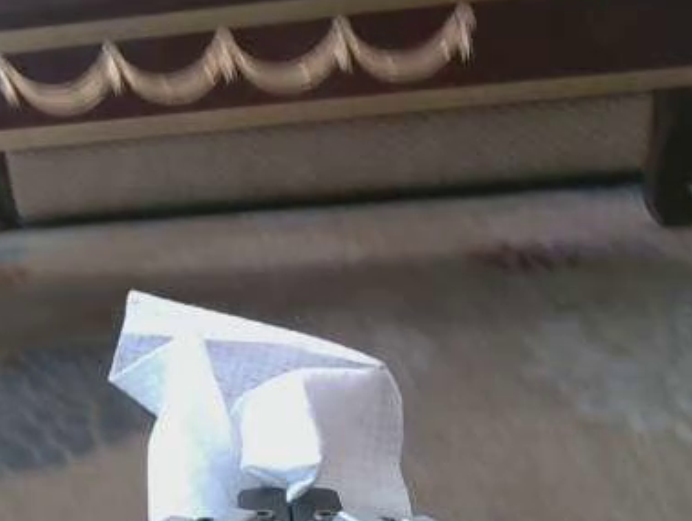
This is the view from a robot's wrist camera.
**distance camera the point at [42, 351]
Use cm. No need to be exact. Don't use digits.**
ninety-nine centimetres

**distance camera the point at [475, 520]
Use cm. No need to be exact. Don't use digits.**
fifty-seven centimetres

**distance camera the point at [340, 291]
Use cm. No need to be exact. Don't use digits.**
one hundred nineteen centimetres

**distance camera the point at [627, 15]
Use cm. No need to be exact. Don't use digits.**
seventy centimetres

